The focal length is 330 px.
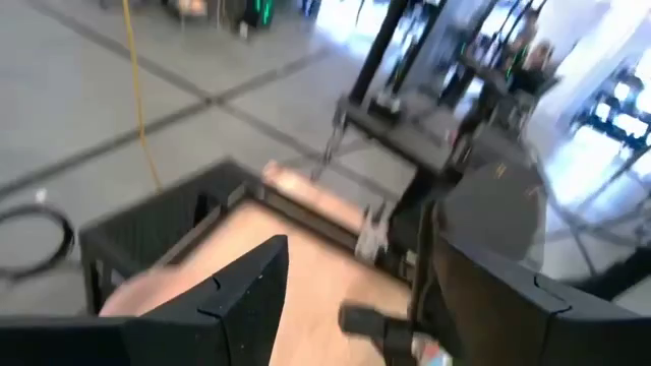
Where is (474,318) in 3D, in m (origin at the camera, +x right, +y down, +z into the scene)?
(0.037, 0.033, 0.082)

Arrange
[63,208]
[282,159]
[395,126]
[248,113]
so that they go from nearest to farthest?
[395,126] → [63,208] → [282,159] → [248,113]

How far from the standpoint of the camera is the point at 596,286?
610 mm

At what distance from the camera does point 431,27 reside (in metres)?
0.866

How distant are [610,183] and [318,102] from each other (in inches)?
156.16

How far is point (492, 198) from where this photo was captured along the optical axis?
22.5cm

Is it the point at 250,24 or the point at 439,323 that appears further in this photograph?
the point at 250,24

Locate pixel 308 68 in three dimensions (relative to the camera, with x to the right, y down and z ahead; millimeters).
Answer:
(-246, -1491, 4162)

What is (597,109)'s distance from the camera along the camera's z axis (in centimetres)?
426.7

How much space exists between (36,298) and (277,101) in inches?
95.18

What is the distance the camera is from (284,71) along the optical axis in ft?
12.668

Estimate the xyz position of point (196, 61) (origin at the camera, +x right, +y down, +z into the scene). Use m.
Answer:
(-1.299, -1.236, 3.239)

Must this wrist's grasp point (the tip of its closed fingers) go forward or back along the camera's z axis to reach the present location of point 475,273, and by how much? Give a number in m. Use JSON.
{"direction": "back", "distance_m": 0.029}

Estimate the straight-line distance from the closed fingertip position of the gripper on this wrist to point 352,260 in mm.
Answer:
667

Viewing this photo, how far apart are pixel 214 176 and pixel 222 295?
3.954ft

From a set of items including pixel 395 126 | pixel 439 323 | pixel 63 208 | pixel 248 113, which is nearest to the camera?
pixel 439 323

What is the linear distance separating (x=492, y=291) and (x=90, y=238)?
1030mm

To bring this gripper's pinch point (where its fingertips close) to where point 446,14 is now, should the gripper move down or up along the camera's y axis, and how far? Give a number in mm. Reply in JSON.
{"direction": "up", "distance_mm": 478}

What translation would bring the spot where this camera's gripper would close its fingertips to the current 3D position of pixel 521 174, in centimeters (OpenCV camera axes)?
(12.5, -2.8, 11.9)

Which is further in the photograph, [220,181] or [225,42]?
[225,42]

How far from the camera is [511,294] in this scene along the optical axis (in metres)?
0.068

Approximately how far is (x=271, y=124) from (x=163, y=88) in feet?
2.956

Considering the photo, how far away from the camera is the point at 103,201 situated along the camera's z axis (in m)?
1.638

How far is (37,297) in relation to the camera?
1209mm

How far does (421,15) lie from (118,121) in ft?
6.689

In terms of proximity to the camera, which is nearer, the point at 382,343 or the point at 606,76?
the point at 382,343

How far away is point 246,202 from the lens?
775 mm
